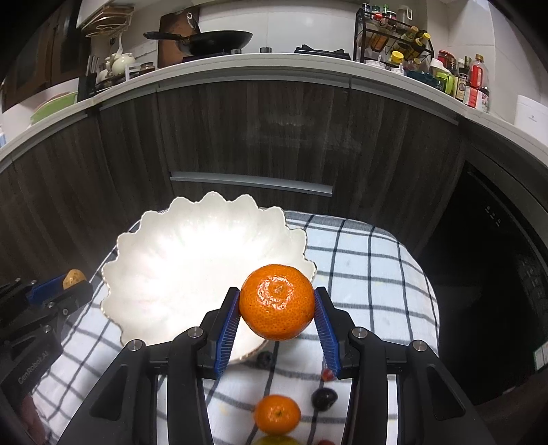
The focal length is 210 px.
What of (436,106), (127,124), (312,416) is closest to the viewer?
(312,416)

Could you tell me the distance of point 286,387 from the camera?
190 millimetres

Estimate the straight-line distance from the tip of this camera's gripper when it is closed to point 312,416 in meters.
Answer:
0.163

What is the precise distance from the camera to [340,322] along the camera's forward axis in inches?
3.19

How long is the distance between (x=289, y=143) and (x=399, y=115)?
0.329 meters

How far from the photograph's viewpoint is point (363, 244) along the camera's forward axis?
1.187ft

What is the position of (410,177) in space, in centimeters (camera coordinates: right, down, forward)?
(41.4, -18.0, 54.1)

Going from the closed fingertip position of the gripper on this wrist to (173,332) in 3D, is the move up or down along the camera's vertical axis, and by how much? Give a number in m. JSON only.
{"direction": "down", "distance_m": 0.083}

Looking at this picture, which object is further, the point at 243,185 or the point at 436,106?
the point at 243,185

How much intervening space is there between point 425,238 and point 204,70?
903mm

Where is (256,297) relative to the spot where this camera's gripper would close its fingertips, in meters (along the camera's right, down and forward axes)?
(-0.012, -0.005, -0.026)

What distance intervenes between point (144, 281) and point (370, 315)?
32.9cm

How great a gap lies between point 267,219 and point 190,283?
0.500 ft

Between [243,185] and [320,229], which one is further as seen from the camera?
[243,185]

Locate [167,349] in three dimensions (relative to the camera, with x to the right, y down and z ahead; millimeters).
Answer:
(-42, 43, 64)

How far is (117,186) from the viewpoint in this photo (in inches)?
30.24

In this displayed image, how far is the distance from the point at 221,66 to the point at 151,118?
315 mm

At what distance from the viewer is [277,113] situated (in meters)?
0.506

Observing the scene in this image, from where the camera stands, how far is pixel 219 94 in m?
0.487

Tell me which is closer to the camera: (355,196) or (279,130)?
(279,130)

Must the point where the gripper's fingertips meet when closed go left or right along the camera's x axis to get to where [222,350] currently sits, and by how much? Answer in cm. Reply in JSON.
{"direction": "left", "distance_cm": 2.2}

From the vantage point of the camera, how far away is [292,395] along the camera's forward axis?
7.17 inches

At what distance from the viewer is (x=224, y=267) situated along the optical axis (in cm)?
31.2

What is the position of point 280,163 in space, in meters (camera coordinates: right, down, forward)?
(0.011, -0.217, 0.609)

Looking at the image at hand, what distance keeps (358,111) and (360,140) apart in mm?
87

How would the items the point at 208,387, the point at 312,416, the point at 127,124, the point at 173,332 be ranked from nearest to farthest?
the point at 312,416
the point at 208,387
the point at 173,332
the point at 127,124

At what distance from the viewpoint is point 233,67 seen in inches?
16.70
